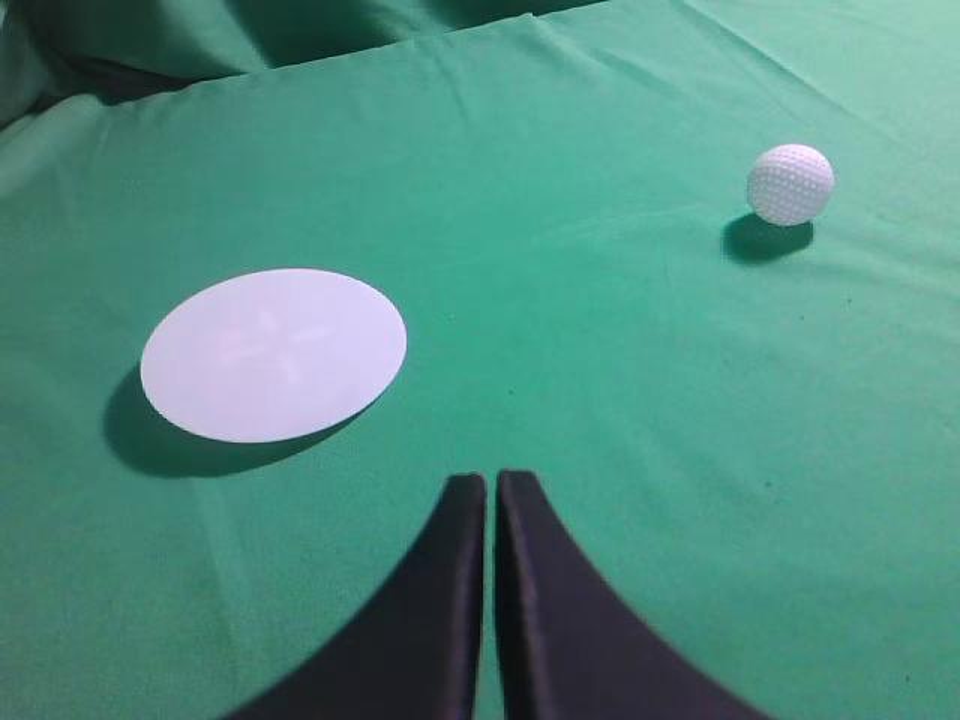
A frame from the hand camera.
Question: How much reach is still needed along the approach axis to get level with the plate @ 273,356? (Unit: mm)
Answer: About 212mm.

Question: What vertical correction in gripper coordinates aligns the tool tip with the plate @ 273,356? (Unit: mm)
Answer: 59mm down.

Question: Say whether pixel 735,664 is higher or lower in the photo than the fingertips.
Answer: Lower.

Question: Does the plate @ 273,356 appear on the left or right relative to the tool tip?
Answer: Left.

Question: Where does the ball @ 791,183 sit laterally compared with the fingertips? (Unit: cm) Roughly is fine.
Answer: 15cm to the right.

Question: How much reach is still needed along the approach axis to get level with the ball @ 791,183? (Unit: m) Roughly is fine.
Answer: About 0.26m.

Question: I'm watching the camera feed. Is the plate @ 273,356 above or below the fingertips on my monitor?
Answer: Above.

